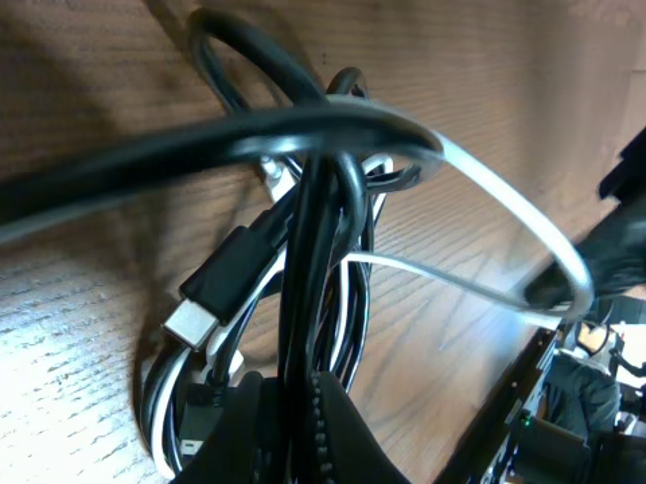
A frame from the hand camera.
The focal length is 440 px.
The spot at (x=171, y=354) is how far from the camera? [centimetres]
Around 12.8 cm

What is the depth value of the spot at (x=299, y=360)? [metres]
Around 0.079 m

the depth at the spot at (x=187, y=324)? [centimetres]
Around 11.5 cm

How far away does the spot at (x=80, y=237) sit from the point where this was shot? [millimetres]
Around 103 mm

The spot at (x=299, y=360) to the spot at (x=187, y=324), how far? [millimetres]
Around 48 mm

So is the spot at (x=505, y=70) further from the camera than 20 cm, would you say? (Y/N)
Y

